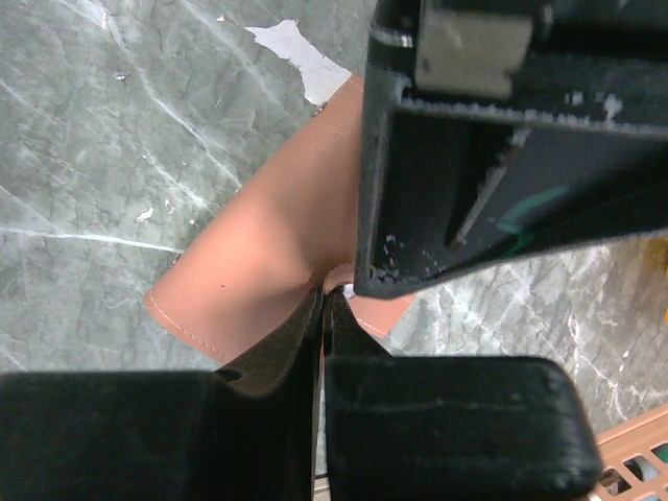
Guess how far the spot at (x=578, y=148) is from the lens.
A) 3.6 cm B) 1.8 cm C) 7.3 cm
C
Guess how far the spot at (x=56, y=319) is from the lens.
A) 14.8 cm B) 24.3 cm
A
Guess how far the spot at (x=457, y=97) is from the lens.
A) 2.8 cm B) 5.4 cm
B
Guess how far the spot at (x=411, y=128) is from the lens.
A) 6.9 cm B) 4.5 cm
A
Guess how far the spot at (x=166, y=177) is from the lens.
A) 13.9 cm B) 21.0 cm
A
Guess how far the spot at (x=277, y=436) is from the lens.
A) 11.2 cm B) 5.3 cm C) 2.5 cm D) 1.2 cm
B
